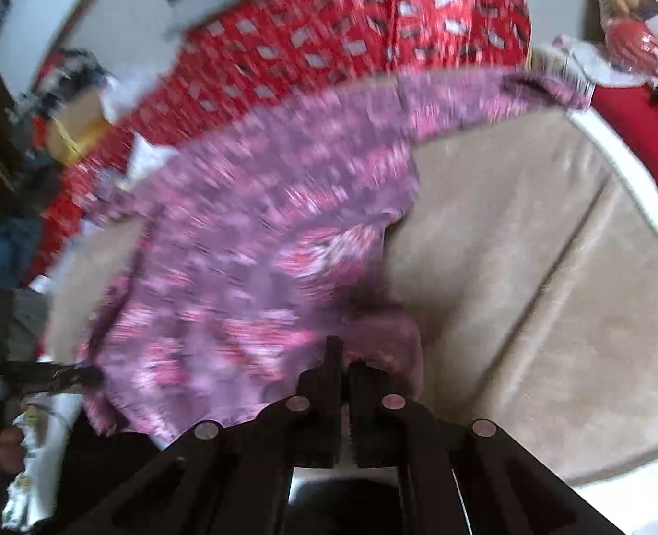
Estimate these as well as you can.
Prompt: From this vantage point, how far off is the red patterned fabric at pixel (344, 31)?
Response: 45.0 cm

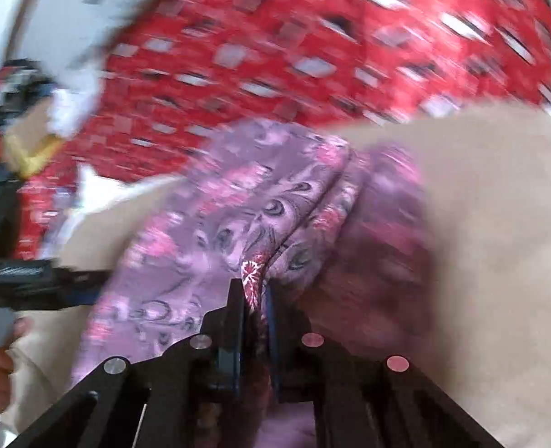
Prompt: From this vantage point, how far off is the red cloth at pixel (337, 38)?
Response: 27.5 cm

